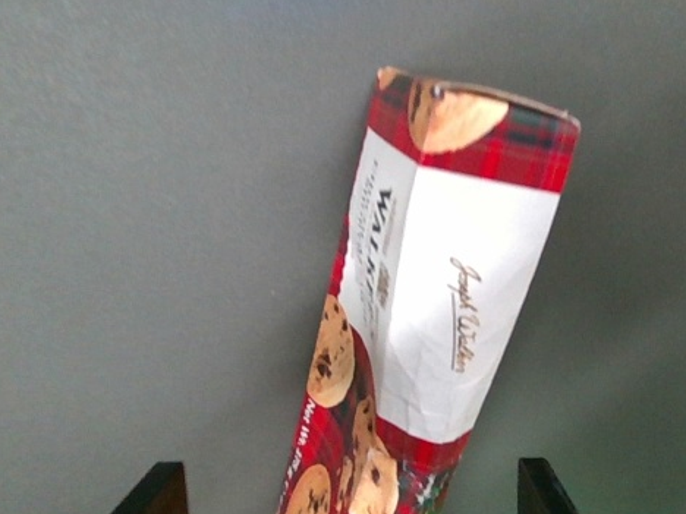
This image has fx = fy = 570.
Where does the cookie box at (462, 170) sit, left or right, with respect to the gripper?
right

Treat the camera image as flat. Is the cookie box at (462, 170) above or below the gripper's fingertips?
above

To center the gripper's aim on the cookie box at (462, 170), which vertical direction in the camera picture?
up

